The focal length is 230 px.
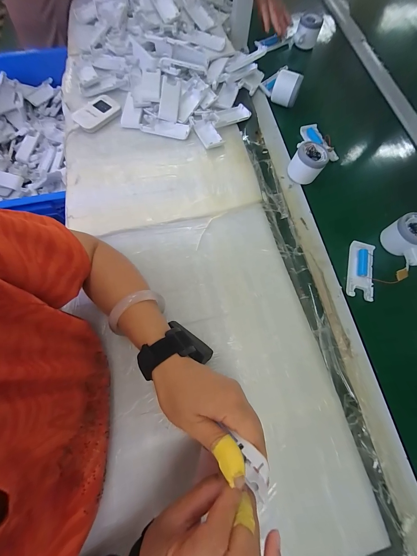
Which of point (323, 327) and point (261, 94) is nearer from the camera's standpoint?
point (323, 327)

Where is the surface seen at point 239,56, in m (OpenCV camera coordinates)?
(0.075, -0.542, 0.558)

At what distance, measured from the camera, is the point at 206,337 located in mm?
346

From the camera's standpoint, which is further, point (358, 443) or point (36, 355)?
point (358, 443)

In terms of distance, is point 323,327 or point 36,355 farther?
point 323,327

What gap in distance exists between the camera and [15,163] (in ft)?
2.04

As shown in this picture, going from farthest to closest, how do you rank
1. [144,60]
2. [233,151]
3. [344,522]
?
1. [144,60]
2. [233,151]
3. [344,522]

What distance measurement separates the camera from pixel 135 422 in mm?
298

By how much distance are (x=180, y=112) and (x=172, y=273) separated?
14.10 inches

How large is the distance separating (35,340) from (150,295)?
12.1 cm

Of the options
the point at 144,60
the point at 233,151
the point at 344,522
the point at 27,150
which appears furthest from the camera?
the point at 27,150

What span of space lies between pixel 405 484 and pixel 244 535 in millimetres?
265

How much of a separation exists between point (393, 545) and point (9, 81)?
1227mm

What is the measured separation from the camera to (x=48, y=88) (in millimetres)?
701

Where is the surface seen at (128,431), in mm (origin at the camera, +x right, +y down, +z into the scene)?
(-103, 197, 295)

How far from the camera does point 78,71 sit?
1.676 feet

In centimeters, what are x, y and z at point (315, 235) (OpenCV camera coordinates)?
(19.3, -7.7, 41.3)

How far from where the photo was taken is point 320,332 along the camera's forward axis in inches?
13.78

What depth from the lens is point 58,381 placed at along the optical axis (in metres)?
0.21

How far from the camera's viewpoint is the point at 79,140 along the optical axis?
1.519ft

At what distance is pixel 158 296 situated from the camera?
29.8 cm

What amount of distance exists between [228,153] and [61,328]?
419mm

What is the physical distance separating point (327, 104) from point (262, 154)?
0.76 meters
